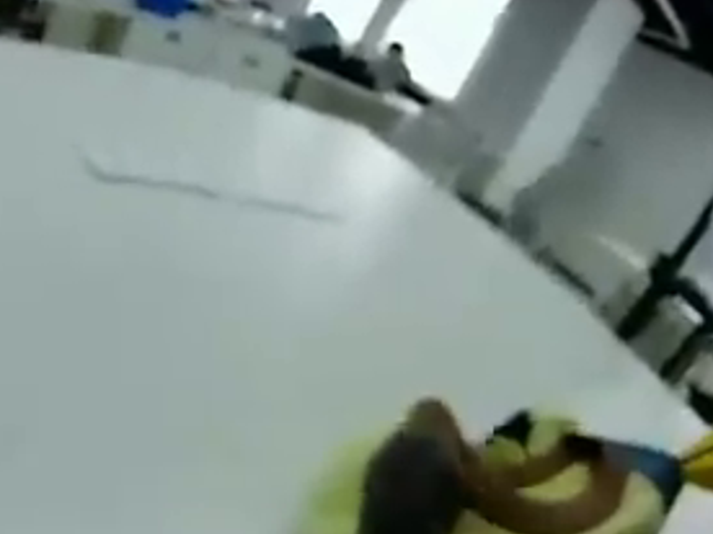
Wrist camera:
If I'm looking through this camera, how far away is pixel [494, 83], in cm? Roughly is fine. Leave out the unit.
423
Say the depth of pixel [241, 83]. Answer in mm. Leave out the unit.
2467
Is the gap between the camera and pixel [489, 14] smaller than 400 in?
Yes.
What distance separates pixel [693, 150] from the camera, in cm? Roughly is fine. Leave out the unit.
403
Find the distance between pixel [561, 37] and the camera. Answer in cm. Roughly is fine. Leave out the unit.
381
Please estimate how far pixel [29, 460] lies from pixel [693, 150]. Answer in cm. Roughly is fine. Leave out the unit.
503
